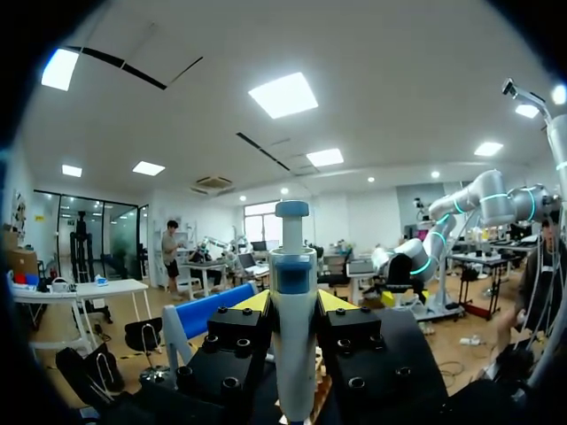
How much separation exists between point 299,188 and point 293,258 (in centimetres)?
505.9

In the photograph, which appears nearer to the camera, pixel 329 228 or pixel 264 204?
pixel 329 228

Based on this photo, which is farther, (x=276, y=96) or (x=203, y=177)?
(x=203, y=177)

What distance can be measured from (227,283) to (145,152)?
330.8cm

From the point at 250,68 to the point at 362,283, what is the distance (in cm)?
420.5

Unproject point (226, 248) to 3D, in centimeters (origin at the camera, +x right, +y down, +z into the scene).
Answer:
(-109.3, 43.3, 293.7)

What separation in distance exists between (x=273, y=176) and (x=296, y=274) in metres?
4.391

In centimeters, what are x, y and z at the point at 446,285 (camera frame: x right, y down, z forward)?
(307.5, 127.3, 266.7)

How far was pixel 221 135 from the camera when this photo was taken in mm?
2355

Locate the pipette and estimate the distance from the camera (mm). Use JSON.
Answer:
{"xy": [293, 309], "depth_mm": 84}

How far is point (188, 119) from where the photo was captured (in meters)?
1.850

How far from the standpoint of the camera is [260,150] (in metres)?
2.926

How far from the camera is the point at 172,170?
315.8 cm

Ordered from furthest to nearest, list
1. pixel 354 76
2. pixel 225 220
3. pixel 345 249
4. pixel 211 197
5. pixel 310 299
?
pixel 225 220 → pixel 211 197 → pixel 345 249 → pixel 354 76 → pixel 310 299

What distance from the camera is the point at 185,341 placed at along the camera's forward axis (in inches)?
9.77

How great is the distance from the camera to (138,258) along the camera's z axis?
4.170m

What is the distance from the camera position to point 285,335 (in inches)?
3.24

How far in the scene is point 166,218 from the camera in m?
4.087
